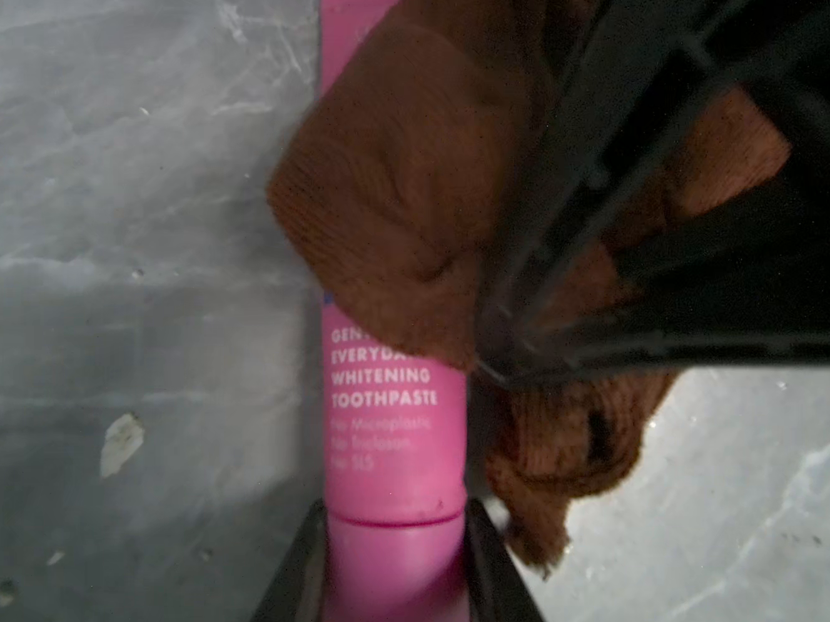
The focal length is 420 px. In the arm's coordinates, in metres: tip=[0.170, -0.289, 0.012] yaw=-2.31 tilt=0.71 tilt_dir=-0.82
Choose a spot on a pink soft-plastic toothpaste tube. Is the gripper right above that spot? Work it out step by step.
Pink soft-plastic toothpaste tube: at (387, 438)
Spot straight below the gripper: (408, 518)
Gap right in the image ≈ -0.006 m
Gap up in the image ≈ 0.018 m
Image right, in the arm's axes = (cos(yaw), sin(yaw)) = (cos(-2.31), sin(-2.31)) = (-0.674, -0.739)
Image up, in the arm's axes = (-sin(yaw), cos(yaw)) = (0.739, -0.674)
Move = gap right × image right + gap up × image up = -0.006 × (-0.674, -0.739) + 0.018 × (0.739, -0.674) = (0.017, -0.008) m
New position = tip + move = (0.170, -0.289) + (0.017, -0.008) = (0.187, -0.297) m
Length of the move = √(0.017² + (-0.008)²) = 0.019 m
Lined up (within 0.02 m)? 0.019 < 0.02, so yes
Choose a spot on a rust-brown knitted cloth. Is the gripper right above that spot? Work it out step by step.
Rust-brown knitted cloth: at (408, 178)
Spot straight below the gripper: (408, 518)
Gap right in the image ≈ -0.001 m
Gap up in the image ≈ 0.065 m
Image right, in the arm's axes = (cos(yaw), sin(yaw)) = (cos(-2.31), sin(-2.31)) = (-0.674, -0.739)
Image up, in the arm's axes = (-sin(yaw), cos(yaw)) = (0.739, -0.674)
Move = gap right × image right + gap up × image up = -0.001 × (-0.674, -0.739) + 0.065 × (0.739, -0.674) = (0.049, -0.043) m
New position = tip + move = (0.170, -0.289) + (0.049, -0.043) = (0.219, -0.332) m
Length of the move = √(0.049² + (-0.043)²) = 0.065 m
Lined up (within 0.02 m)? 0.065 ≥ 0.02, so no
